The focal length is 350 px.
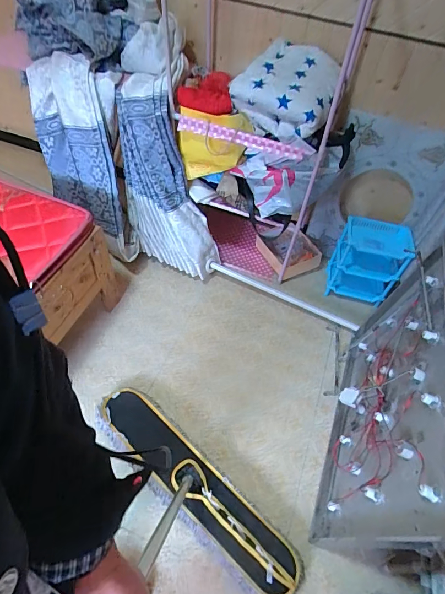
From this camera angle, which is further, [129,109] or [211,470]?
[129,109]

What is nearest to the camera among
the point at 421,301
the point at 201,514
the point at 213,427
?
the point at 201,514

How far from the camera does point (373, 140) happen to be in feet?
5.099

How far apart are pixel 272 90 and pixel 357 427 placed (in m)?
1.229

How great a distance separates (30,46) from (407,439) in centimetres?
174.2

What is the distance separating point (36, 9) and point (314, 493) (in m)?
1.852

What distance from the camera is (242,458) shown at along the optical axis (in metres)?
1.165

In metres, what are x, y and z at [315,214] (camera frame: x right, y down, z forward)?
(0.487, -0.429, 1.843)

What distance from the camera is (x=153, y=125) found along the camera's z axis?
1261 millimetres

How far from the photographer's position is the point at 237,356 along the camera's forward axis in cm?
139.2

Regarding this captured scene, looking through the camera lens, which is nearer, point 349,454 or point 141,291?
point 349,454

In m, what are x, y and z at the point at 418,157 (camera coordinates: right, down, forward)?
(0.833, -0.591, 1.503)

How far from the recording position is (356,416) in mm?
1158

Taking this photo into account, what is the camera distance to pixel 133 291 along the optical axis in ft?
5.032

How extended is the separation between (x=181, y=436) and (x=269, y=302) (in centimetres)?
70.5

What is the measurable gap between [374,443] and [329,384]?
37.5cm

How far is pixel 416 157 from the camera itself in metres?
1.504

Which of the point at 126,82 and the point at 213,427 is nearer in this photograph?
the point at 213,427

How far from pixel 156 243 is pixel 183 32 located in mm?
982

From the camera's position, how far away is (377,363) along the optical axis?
4.040 feet

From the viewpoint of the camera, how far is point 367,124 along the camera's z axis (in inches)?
60.18

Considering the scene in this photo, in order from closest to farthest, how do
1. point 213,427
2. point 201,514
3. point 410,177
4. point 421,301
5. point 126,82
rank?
point 201,514, point 421,301, point 213,427, point 126,82, point 410,177

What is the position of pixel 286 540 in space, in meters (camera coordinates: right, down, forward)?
(0.180, 0.682, 0.992)
